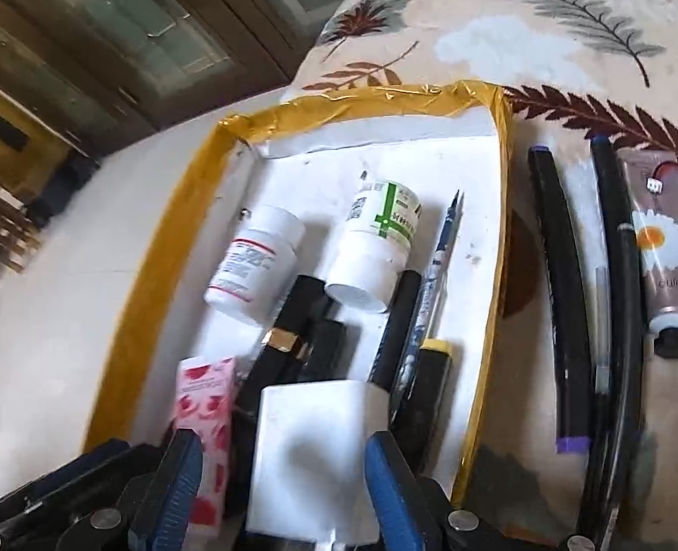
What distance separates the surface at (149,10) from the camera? Its depth is about 46.1in.
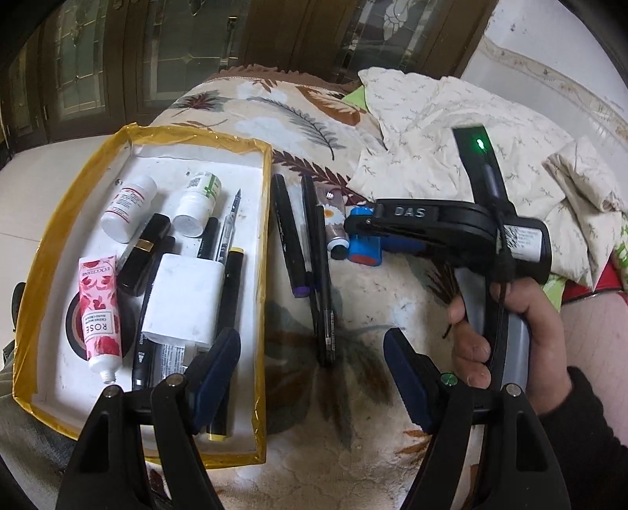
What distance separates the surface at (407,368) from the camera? Its depth is about 3.2in.
